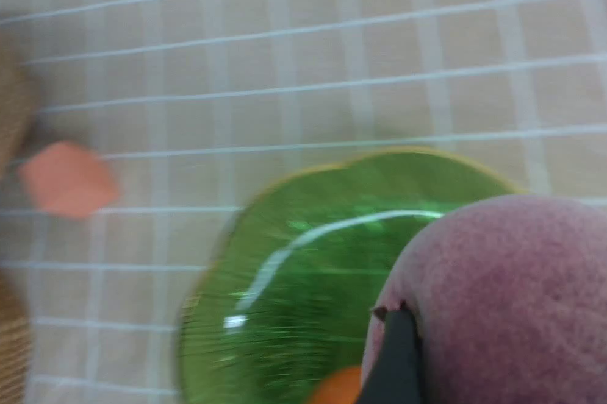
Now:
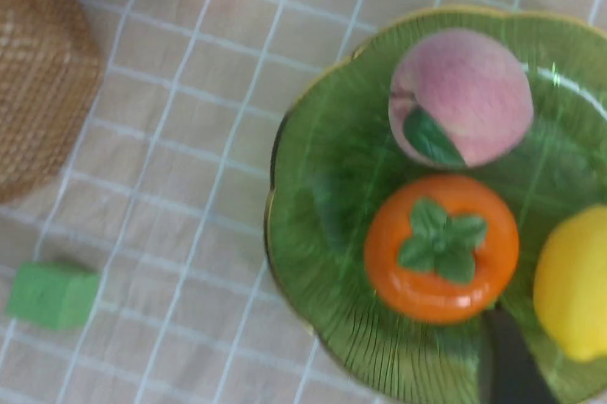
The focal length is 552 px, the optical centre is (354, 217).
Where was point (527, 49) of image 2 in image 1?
[392, 194]
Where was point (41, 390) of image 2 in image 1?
out of view
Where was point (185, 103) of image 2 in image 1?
[107, 339]
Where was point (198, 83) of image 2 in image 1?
[109, 315]
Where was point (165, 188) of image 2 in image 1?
out of view
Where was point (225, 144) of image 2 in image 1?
[145, 369]
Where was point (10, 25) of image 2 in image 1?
out of view
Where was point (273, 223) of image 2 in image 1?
out of view
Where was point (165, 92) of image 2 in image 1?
[82, 333]
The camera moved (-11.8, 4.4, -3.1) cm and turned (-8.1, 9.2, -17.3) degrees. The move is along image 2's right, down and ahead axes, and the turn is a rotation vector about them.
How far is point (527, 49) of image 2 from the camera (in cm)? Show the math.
Match in image 1: (392, 194)
Lens distortion: small
Corrected for the turn = (392, 194) rotated by (8.1, -9.2, 17.3) degrees = (321, 115)
Disparity in x = 321 - 527 = -206 px
Pixels from centre = 321 - 354 = -33 px
Depth = (focal length * move right - pixels from centre * move ahead) / disparity = (552 * (-11.8) - (-33) * (-3.1)) / (-206) = (-6513.6 - 102.3) / (-206) = -6615.9 / (-206) = 32.1 cm
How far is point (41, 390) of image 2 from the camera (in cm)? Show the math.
Match in image 1: out of view, so can't triangulate
Estimated depth ≈ 35.9 cm
